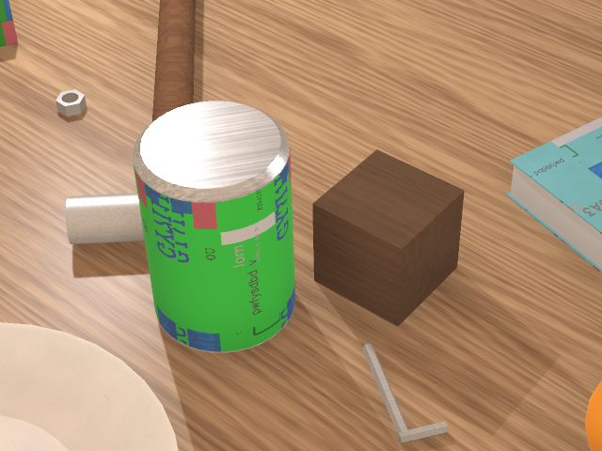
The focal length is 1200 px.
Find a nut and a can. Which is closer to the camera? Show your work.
Nut: pixel (71, 102), depth ≈ 76.0 cm
Can: pixel (217, 224), depth ≈ 54.8 cm
Comparison: 54.8 < 76.0
Closer to the camera: can
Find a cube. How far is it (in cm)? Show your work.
Position in the image: (387, 236)
Opposite edges: (349, 299), (420, 170)
Size in the image = √((420 - 349)² + (299 - 170)²) = 147 px
Real size ≈ 7.7 cm
Distance from the camera = focal length · real size / size in the image = 1200 · 7.7 / 147 = 62.9 cm
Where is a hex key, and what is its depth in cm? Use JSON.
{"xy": [394, 406], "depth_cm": 57.7}
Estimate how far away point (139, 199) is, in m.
0.57
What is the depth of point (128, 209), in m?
0.66
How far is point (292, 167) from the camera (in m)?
0.72
